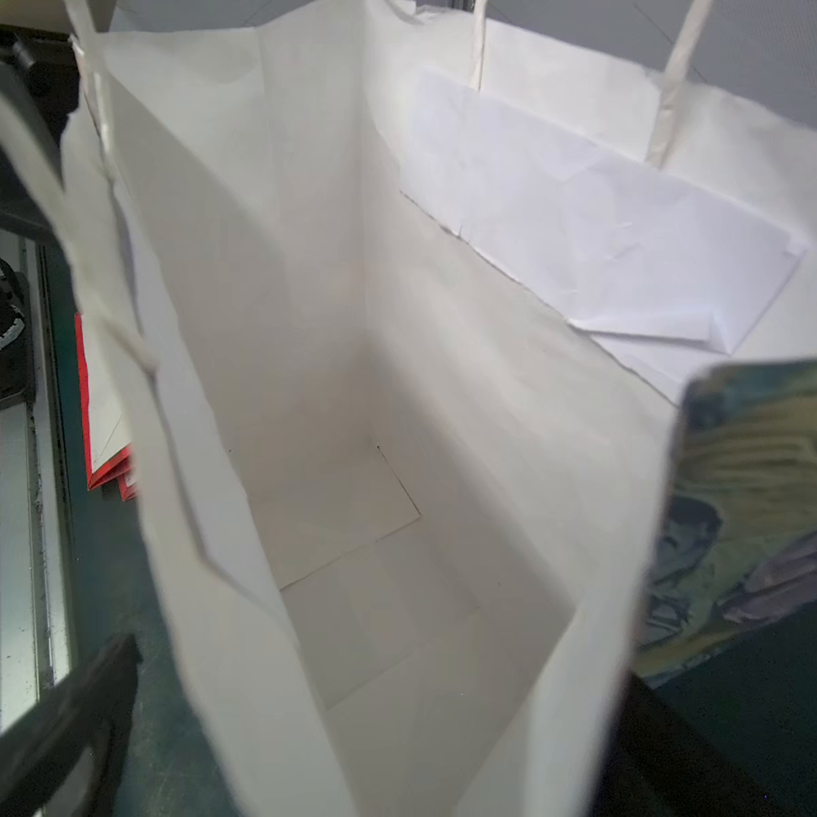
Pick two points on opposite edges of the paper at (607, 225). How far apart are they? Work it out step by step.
True span ≈ 13.3 cm
Opposite edges: (417, 85), (749, 330)
Span in pixels = √((749 - 417)² + (330 - 85)²) = 413 px
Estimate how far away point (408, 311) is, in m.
0.237
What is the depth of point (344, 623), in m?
0.287
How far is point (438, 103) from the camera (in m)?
0.169
